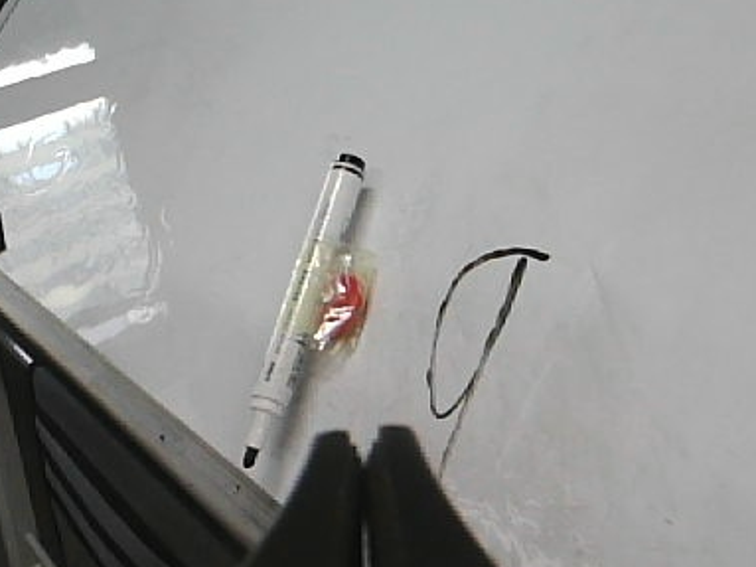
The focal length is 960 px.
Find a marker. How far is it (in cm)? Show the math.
Pixel: (340, 196)
Edges: (249, 466), (354, 155)
Span in pixels = sqrt((354 - 249)^2 + (466 - 155)^2) = 328 px
Real span ≈ 13.7 cm
Depth = focal length * real span / span in pixels = 960 * 13.7 / 328 = 40.1 cm
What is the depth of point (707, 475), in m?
0.275
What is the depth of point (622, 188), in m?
0.336
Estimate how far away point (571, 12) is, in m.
0.390
